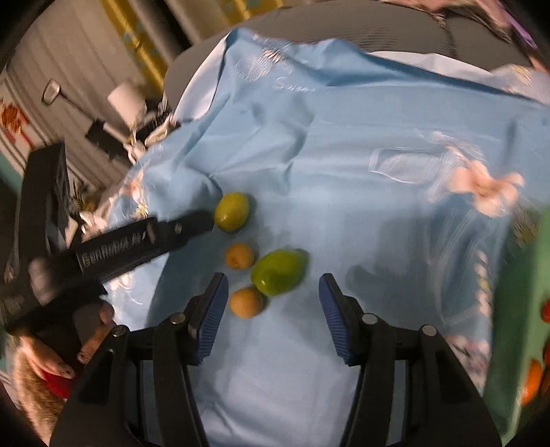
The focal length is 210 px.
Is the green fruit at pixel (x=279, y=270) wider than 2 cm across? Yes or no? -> yes
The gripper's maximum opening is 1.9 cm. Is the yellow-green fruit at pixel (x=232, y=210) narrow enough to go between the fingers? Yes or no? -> no
